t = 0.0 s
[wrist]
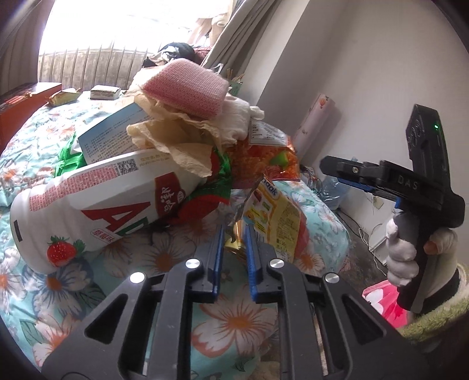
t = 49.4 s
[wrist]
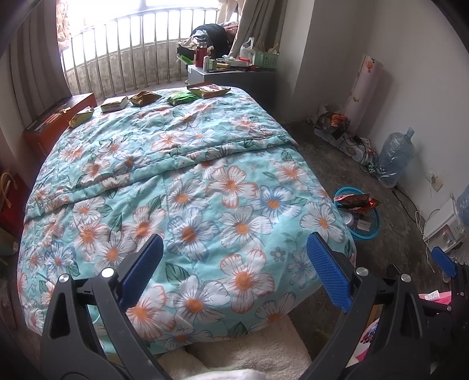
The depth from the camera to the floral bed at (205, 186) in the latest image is 254 mm.
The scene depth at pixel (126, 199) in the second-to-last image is 105 mm.
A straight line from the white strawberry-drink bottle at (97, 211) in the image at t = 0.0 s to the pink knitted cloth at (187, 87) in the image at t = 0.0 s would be 134 mm long.
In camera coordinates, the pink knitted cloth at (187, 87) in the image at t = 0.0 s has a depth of 151 mm.
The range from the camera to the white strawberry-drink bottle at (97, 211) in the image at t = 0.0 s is 89 mm.
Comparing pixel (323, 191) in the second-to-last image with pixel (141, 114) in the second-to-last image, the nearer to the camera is pixel (141, 114) in the second-to-last image.
